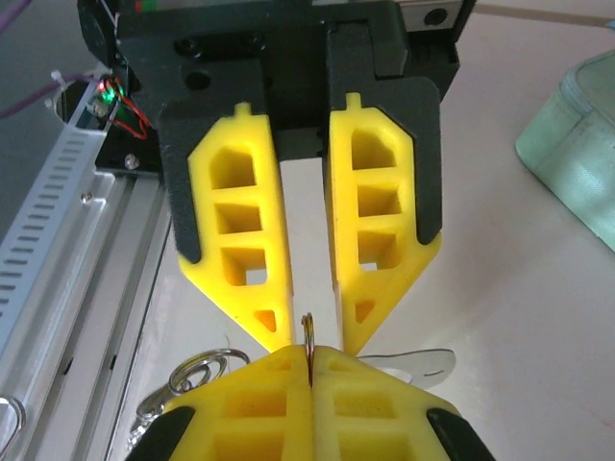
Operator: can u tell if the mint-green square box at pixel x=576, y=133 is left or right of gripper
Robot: Right.
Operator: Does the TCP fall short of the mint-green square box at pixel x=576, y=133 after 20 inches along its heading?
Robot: No.
